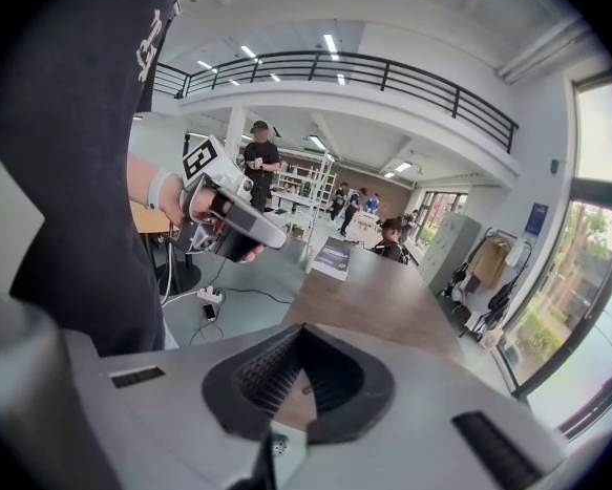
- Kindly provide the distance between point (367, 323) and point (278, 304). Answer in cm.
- 115.6 cm
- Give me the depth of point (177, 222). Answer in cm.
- 18.3 cm
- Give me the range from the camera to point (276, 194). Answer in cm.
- 315.7 cm
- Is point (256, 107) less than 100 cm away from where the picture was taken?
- no
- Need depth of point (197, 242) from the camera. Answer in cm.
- 18.9 cm
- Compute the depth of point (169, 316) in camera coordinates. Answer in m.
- 0.999 m
